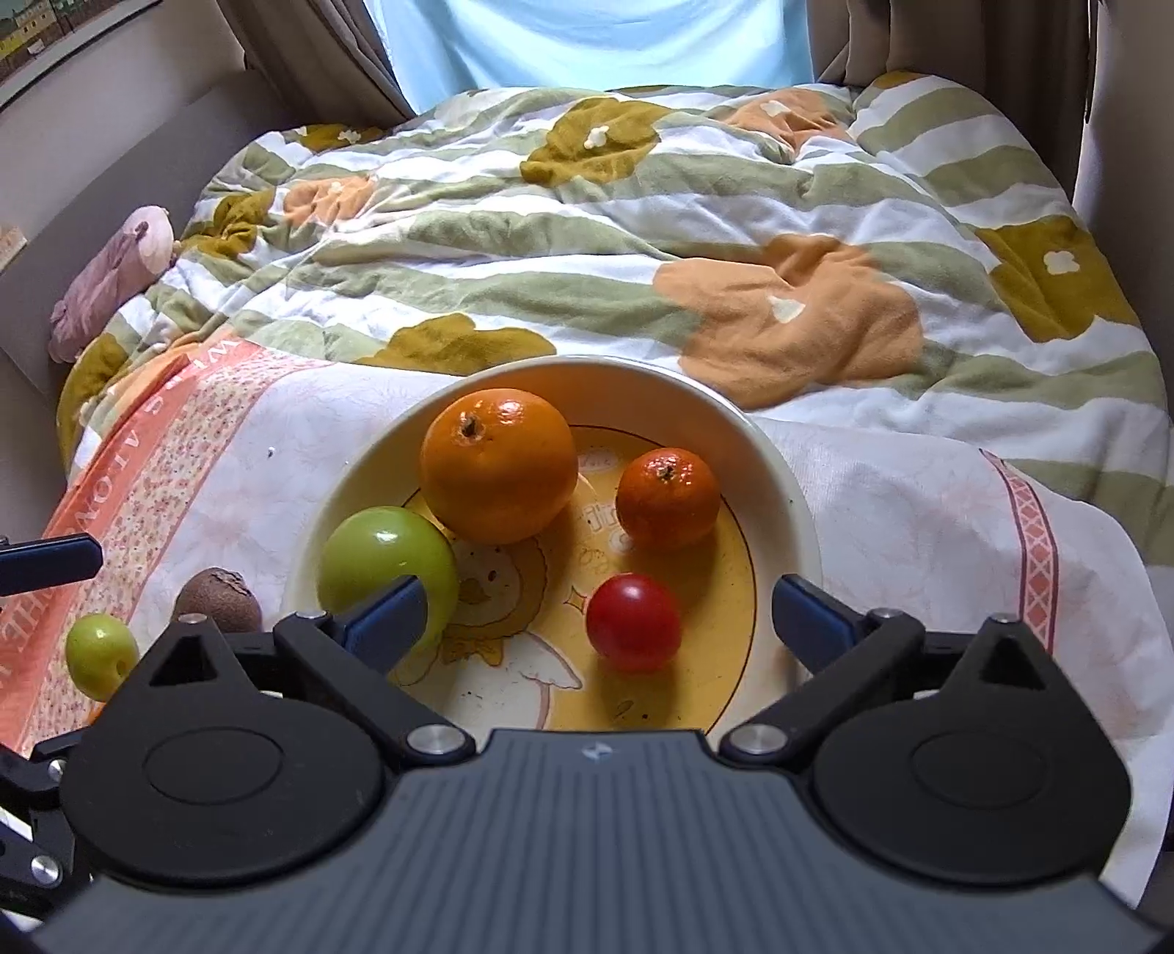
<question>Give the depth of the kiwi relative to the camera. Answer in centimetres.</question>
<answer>Its depth is about 19.4 cm.</answer>
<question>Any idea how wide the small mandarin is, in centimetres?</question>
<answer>It's about 3.7 cm across.</answer>
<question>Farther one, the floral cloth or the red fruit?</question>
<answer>The floral cloth is the farther one.</answer>
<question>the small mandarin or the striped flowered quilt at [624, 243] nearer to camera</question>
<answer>The small mandarin is nearer.</answer>
